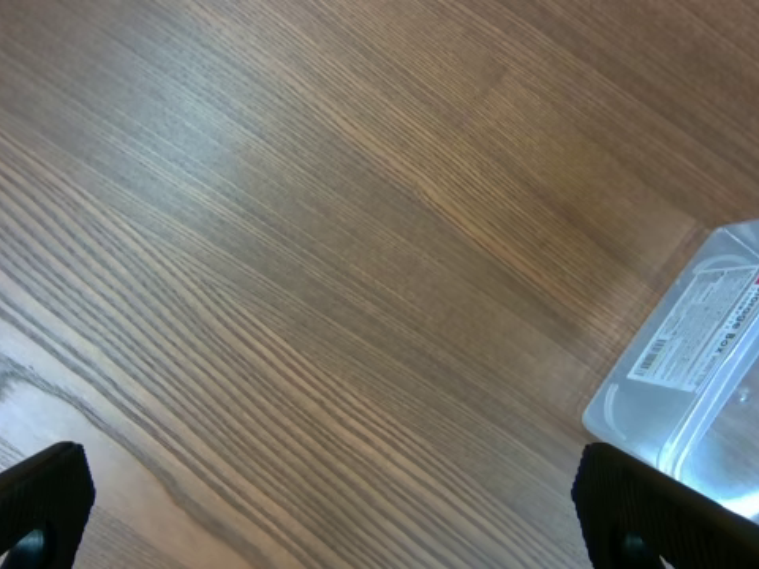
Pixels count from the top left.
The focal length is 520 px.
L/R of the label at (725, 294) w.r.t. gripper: Right.
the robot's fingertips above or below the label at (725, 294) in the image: Below.
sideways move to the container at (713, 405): Right: 15.9 centimetres.
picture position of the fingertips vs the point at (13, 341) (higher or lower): Lower.
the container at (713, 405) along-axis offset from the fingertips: 9.9 centimetres.
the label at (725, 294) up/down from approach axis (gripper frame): Down: 5.0 centimetres.
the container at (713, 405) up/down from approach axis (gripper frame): Down: 6.7 centimetres.
